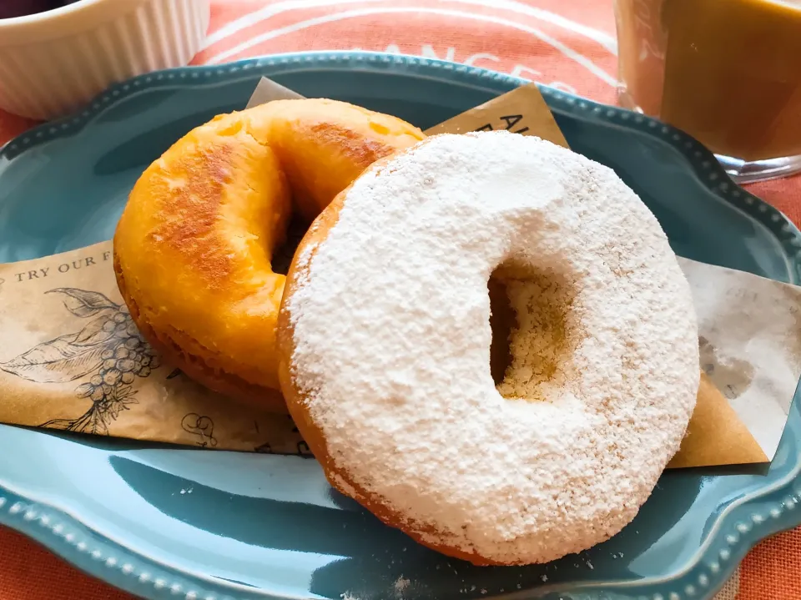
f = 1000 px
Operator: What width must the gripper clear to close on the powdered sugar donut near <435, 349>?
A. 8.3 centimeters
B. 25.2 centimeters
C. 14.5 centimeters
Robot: A
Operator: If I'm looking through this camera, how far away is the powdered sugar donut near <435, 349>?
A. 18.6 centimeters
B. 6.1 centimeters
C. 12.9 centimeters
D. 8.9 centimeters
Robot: A
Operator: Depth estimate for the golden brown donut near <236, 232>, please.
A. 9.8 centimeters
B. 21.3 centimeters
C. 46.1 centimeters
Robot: B
